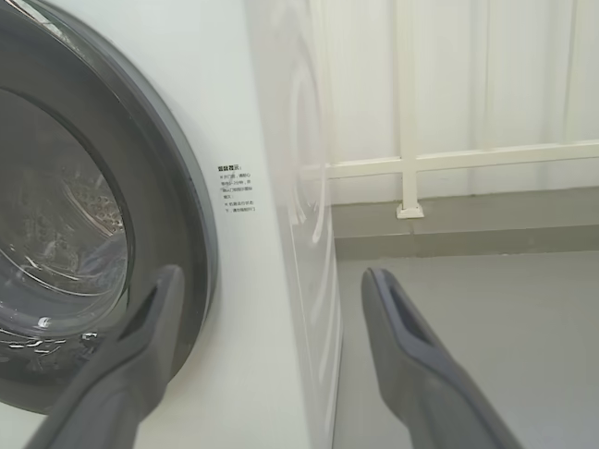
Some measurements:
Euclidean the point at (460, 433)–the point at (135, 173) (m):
0.378
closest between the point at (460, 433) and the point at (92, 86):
point at (460, 433)
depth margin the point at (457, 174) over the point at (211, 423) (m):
0.894
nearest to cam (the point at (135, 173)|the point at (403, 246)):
point at (135, 173)
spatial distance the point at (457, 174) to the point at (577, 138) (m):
0.318
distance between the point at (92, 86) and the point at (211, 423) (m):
0.409
